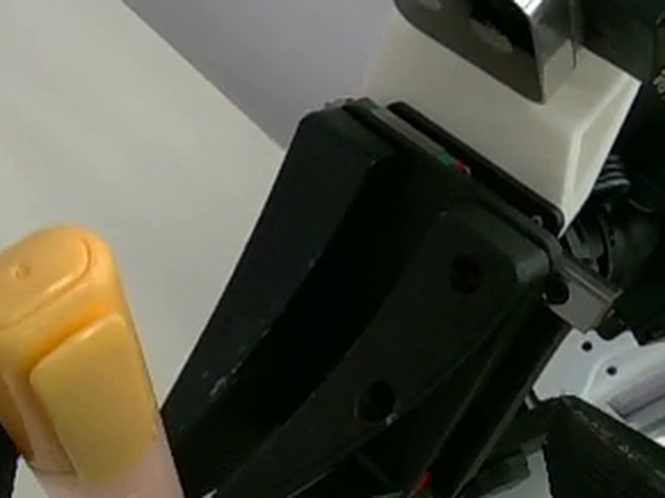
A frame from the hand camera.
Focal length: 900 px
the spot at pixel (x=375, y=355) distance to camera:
18.8 centimetres
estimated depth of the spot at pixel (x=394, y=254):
20.3 centimetres
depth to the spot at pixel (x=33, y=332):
11.1 centimetres
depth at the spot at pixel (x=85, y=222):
56.9 centimetres
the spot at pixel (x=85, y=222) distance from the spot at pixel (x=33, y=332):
47.5 centimetres
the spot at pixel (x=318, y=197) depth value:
19.8 centimetres
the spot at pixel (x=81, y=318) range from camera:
11.4 centimetres
